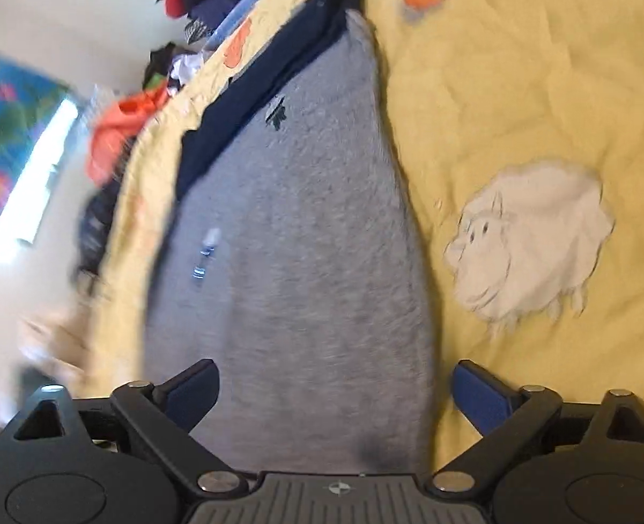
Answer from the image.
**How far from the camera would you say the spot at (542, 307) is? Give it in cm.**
12.1 cm.

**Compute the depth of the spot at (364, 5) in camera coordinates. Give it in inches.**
12.4 in.

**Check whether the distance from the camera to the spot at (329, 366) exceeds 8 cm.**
Yes.

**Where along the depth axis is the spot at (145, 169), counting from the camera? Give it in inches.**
32.9 in.

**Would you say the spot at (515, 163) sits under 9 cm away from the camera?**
No.

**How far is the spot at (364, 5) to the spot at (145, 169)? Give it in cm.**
68.2 cm.

